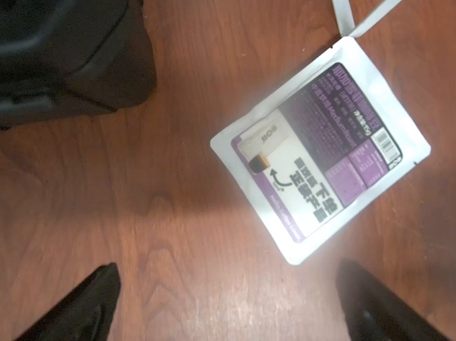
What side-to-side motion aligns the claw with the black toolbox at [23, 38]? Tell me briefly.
Should be 2 inches to the left.
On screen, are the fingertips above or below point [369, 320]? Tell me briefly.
In the picture, the fingertips are above point [369, 320].
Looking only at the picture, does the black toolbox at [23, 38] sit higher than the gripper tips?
Yes.
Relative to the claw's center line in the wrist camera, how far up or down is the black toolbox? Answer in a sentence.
You need 3 inches up.
